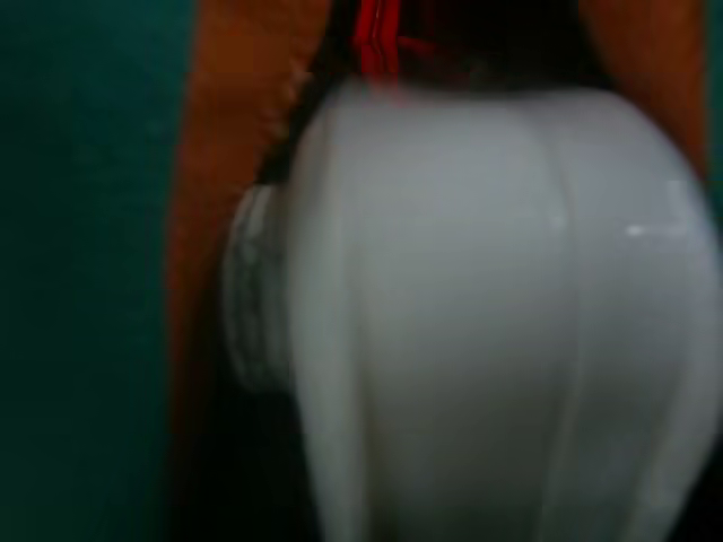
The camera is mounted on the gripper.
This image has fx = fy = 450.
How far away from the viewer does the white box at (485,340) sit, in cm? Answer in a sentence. The distance from the camera to the white box at (485,340) is 7.9 centimeters.
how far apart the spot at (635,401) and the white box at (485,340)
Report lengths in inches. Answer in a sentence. The vector from the spot at (635,401) to the white box at (485,340) has a length of 1.0 inches.
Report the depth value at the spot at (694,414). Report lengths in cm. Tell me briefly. The spot at (694,414) sits 6.2 centimeters from the camera.
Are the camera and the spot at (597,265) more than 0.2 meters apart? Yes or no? No
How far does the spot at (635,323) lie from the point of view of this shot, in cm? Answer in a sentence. Seen from the camera, the spot at (635,323) lies at a depth of 7.2 centimeters.
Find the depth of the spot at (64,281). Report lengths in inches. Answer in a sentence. In camera coordinates, the spot at (64,281) has a depth of 1.4 inches.
